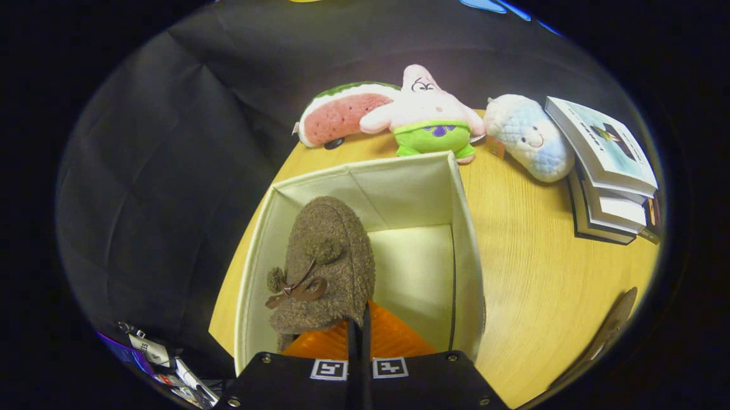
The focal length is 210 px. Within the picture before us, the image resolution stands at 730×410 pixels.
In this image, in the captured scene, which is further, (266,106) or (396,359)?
(266,106)

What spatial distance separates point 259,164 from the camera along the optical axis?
833 millimetres

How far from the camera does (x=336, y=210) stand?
6.13 inches

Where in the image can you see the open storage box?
(467, 251)

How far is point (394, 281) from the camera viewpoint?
26.1 cm

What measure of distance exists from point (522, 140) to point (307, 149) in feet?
1.709

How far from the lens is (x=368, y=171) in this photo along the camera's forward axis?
7.62 inches

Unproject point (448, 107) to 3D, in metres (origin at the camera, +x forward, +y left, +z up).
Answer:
(0.276, -0.129, 0.179)

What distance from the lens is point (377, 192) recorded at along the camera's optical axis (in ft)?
0.732

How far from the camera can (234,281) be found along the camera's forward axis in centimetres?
38.1

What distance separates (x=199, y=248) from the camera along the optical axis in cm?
59.5

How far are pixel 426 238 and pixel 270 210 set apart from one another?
0.203 m

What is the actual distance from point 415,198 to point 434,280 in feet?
0.408

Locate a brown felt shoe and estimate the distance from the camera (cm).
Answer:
(323, 264), 12.7 cm

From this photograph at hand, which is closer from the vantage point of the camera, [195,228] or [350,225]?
[350,225]

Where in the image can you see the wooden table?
(541, 284)

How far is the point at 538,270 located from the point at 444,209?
174mm

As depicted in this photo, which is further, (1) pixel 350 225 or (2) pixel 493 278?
(2) pixel 493 278

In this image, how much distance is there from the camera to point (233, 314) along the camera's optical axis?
325mm

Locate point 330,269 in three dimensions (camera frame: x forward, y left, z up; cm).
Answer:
(12.4, 2.2, -4.7)
